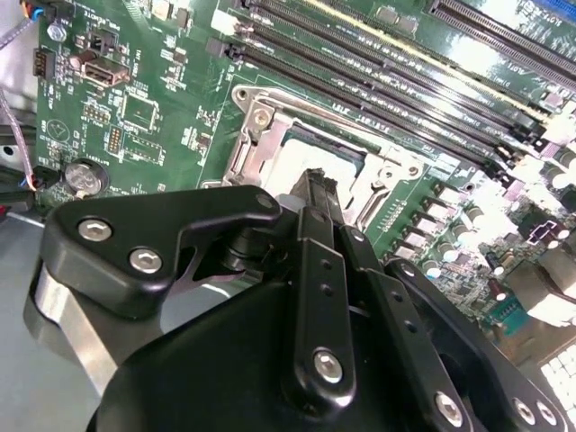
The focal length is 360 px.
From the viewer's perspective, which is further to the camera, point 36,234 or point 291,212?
point 36,234

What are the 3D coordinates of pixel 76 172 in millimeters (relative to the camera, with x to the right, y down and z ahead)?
(-115, -22, 193)

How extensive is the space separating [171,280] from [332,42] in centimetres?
12.4

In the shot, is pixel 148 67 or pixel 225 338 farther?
pixel 148 67

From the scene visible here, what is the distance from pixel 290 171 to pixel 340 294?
104mm

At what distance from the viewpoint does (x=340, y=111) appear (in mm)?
168

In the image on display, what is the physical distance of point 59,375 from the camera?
0.513 ft

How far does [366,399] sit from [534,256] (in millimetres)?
188

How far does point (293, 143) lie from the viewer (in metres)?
0.173

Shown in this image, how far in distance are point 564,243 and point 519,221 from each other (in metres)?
0.029

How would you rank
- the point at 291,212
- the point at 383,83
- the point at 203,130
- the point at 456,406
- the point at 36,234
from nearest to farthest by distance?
the point at 456,406
the point at 291,212
the point at 383,83
the point at 203,130
the point at 36,234

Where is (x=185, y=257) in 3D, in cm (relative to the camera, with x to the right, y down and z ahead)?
(-2.8, 1.2, 9.8)

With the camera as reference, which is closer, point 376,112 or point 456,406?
point 456,406

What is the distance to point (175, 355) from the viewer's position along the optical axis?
0.061m

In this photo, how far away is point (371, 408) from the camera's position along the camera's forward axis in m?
0.068

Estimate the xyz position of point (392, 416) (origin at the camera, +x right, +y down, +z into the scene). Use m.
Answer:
(0.021, 0.040, 0.069)

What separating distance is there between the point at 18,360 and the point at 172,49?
0.154 metres

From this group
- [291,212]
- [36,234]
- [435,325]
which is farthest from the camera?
[36,234]

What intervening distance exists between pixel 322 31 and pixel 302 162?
5.9 cm

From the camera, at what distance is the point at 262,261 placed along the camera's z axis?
0.114 metres

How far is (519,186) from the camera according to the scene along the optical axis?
164 millimetres

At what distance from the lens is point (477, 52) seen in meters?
0.151

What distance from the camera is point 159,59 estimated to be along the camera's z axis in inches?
6.48
